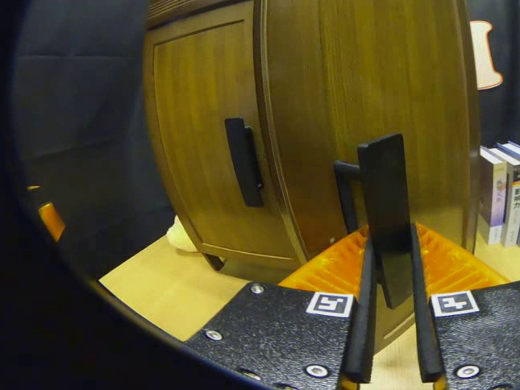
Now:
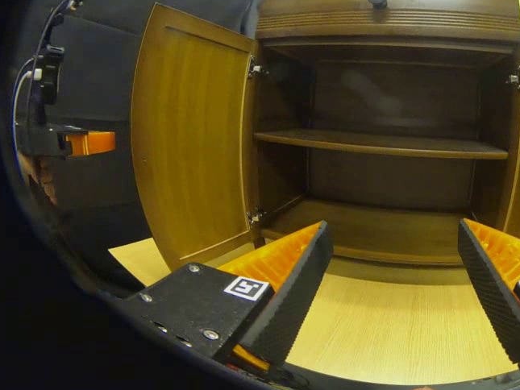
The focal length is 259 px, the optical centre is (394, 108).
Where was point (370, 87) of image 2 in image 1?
hidden
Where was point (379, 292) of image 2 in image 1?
hidden
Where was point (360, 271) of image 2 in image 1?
hidden
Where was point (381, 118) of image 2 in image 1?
hidden
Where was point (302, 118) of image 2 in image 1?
hidden
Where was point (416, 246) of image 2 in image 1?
hidden
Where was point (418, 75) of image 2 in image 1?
hidden
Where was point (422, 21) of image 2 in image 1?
out of view
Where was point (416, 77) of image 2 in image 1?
hidden
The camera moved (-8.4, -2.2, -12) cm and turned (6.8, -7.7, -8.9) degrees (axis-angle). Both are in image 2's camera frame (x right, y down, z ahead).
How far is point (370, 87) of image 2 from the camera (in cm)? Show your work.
In image 1: hidden, so can't triangulate
Depth: about 85.4 cm
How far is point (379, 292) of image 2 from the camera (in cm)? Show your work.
In image 1: hidden, so can't triangulate
Depth: about 45.0 cm
